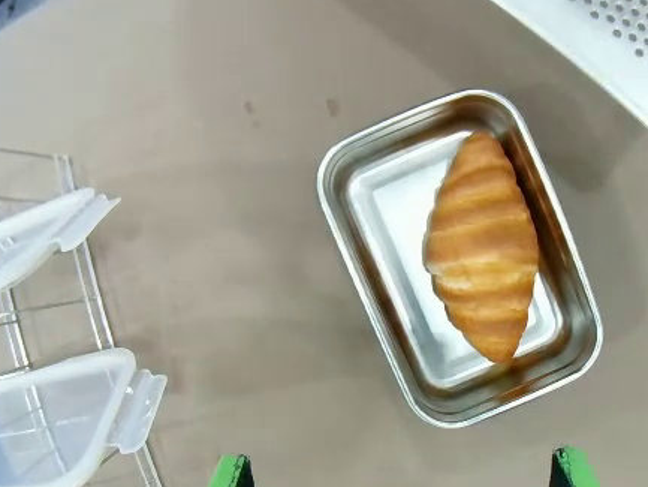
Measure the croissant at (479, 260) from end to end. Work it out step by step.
Physical span ≈ 12.4 cm
Edge pixels: (465, 338), (501, 146)
Apparent span = √((501 − 465)² + (338 − 146)²) = 195 px
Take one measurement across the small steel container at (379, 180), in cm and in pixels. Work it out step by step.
Physical span ≈ 13.0 cm
Edge pixels: (363, 300), (562, 215)
Apparent span = √((562 − 363)² + (300 − 215)²) = 216 px
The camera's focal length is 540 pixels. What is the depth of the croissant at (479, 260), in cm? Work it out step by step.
Distance from the camera = focal length × physical span ÷ apparent span = 540 × 12.4 ÷ 195 = 34.3 cm
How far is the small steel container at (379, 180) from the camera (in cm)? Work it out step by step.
Distance from the camera = focal length × physical span ÷ apparent span = 540 × 13.0 ÷ 216 = 32.5 cm
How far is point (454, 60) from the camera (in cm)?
34.5
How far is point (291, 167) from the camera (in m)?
0.36
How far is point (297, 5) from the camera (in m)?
0.34
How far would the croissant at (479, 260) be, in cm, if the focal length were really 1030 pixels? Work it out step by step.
Distance from the camera = focal length × physical span ÷ apparent span = 1030 × 12.4 ÷ 195 = 65.5 cm
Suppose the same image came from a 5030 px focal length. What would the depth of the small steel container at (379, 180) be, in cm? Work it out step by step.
Distance from the camera = focal length × physical span ÷ apparent span = 5030 × 13.0 ÷ 216 = 302.7 cm
